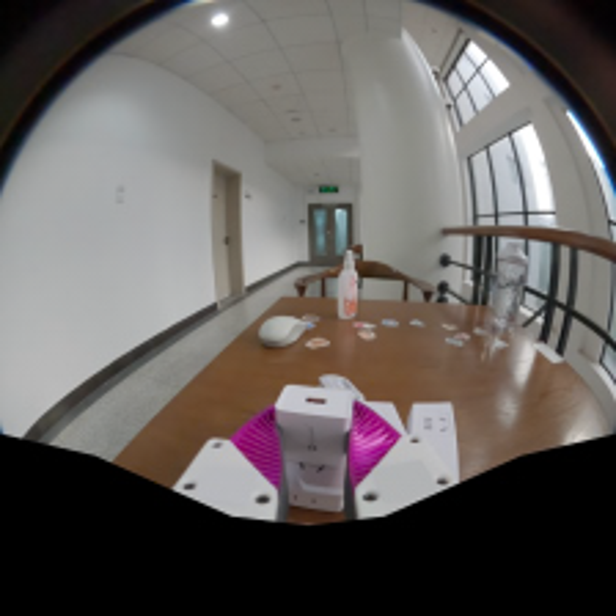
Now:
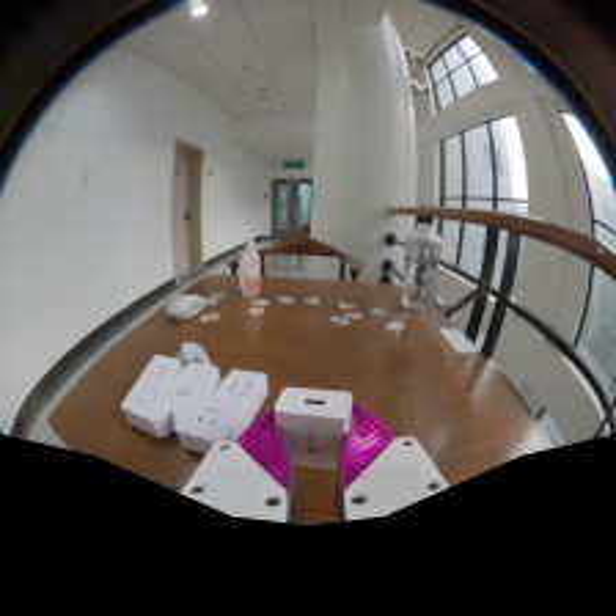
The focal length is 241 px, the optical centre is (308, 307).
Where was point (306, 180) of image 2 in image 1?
[342, 204]
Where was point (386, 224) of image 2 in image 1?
[440, 245]
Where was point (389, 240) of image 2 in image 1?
[444, 261]
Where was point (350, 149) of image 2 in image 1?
[399, 169]
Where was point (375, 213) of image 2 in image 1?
[429, 234]
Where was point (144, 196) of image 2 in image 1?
[183, 217]
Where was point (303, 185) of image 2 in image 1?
[339, 210]
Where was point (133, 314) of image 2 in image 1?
[173, 338]
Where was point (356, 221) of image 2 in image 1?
[411, 243]
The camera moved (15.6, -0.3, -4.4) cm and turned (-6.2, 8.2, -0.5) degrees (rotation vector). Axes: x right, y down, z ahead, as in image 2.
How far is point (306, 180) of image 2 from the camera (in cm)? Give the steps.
Same point in image 1: (342, 204)
Lens distortion: too large to triangulate
Depth: about 659.3 cm
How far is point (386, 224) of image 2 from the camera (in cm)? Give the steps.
Same point in image 1: (440, 245)
Lens distortion: too large to triangulate
Depth: about 149.8 cm
